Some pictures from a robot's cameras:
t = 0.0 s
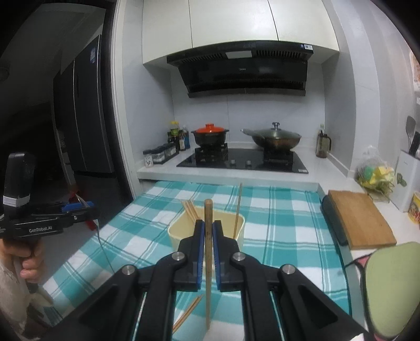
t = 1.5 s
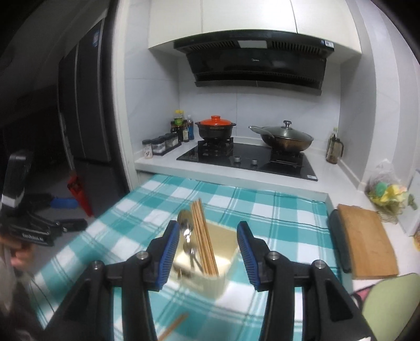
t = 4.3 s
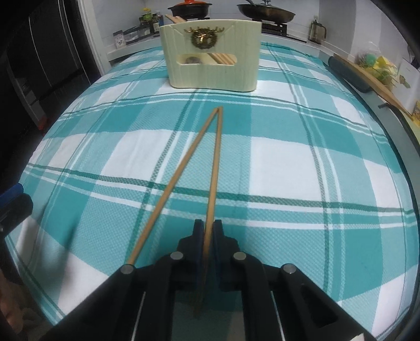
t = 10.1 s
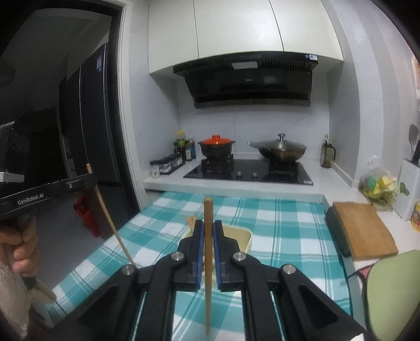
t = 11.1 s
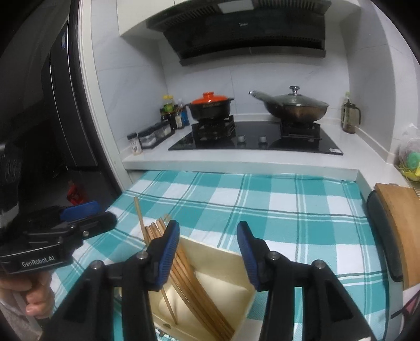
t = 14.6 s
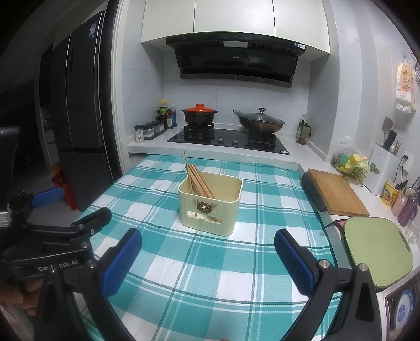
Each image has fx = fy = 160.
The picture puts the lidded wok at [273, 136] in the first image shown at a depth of 786 mm.
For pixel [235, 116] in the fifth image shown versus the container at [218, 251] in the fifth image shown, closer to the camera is the container at [218, 251] in the fifth image shown.
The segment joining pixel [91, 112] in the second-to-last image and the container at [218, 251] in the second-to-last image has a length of 760 mm.
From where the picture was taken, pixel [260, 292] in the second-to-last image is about 224 mm away.
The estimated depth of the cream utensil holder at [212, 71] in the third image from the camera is 208 mm.
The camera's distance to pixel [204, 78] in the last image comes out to 1098 mm.
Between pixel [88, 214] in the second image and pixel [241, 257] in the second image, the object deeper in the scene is pixel [88, 214] in the second image.
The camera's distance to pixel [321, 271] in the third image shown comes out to 94 mm.
